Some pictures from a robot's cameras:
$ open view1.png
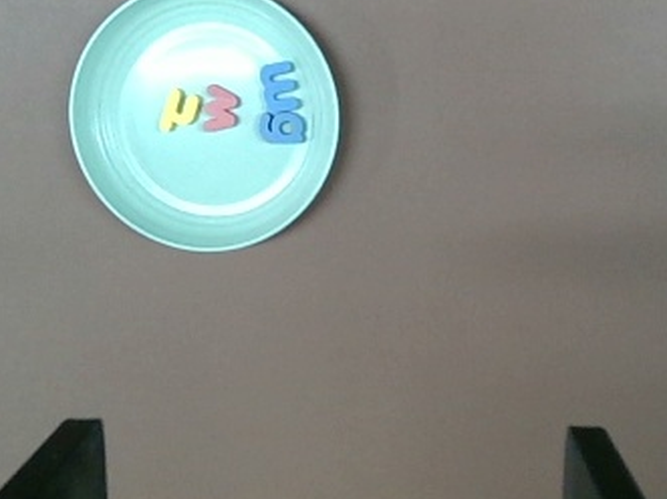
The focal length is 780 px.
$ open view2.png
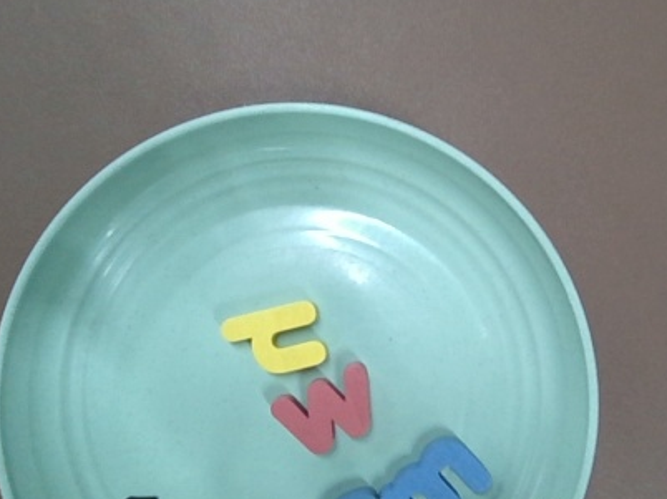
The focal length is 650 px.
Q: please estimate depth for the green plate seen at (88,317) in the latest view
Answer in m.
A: 0.231
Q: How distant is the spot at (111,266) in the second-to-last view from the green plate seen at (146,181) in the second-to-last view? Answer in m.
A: 0.078
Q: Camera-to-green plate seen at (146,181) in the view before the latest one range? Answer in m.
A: 0.607
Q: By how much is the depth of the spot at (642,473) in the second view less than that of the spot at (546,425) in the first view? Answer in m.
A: 0.407
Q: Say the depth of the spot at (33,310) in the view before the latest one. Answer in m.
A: 0.650
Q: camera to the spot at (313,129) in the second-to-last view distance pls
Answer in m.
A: 0.582
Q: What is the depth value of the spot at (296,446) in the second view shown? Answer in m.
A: 0.229
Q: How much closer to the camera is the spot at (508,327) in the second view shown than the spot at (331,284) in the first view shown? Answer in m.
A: 0.398
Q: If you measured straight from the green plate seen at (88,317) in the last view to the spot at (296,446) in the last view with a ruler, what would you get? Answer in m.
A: 0.086
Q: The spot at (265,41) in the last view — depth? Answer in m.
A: 0.247
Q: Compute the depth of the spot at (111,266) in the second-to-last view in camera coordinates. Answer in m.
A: 0.635
